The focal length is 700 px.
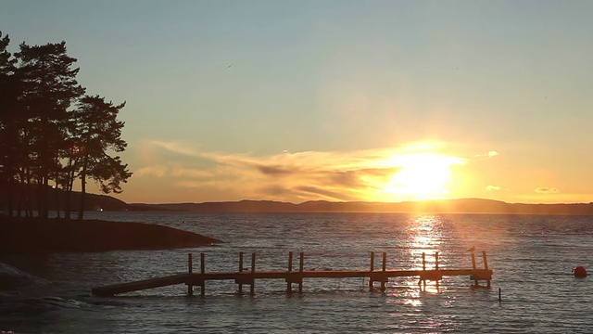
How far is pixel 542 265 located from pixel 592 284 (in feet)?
54.6

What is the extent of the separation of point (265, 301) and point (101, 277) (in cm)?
1629

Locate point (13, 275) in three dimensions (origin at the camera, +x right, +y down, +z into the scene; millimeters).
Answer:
(-16396, 6252, 40688)

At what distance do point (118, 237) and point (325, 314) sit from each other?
46.1 metres

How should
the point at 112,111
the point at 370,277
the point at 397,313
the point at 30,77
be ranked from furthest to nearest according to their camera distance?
the point at 112,111 > the point at 30,77 > the point at 370,277 > the point at 397,313

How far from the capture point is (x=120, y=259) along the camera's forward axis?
6769cm

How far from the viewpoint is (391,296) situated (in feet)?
152

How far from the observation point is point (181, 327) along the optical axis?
33406 millimetres

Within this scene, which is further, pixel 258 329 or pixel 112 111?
pixel 112 111

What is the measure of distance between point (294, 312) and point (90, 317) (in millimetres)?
10869

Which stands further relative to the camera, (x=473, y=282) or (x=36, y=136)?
(x=36, y=136)

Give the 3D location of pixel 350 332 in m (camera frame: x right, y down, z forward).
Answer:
(2.52, 7.70, 32.72)

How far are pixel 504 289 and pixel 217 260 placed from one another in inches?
1261

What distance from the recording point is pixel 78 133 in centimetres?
7588

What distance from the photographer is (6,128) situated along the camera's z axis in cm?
6275

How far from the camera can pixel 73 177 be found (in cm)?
7781

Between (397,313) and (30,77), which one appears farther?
(30,77)

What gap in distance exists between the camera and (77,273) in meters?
55.2

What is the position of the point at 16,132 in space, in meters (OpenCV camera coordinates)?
(-25.76, -3.19, 64.56)

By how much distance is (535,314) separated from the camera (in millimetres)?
39625

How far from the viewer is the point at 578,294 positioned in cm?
4934

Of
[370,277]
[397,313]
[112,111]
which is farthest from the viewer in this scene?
[112,111]

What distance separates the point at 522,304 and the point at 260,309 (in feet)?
53.5
